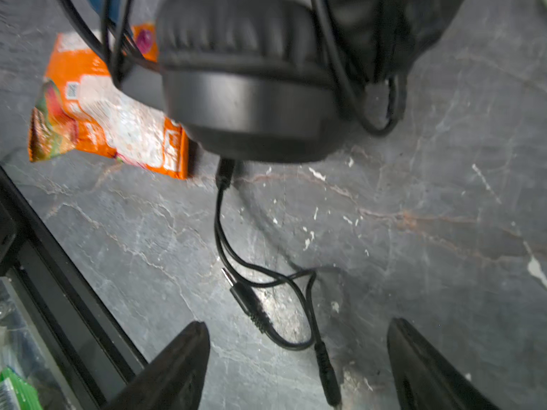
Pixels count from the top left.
When the black headphones at x=261, y=74 and the orange snack packet at x=85, y=117 are slid together sideways, which edge of the orange snack packet at x=85, y=117 makes contact, right or left?
right
Suppose the orange snack packet at x=85, y=117 and the black headphones at x=261, y=74 swapped spots. In the image, which side of the black headphones at x=261, y=74 would the orange snack packet at x=85, y=117 then be on: right or left?
right
If you set aside whichever of the black headphones at x=261, y=74 and the orange snack packet at x=85, y=117 is farther from the camera, is the black headphones at x=261, y=74 what remains?
yes
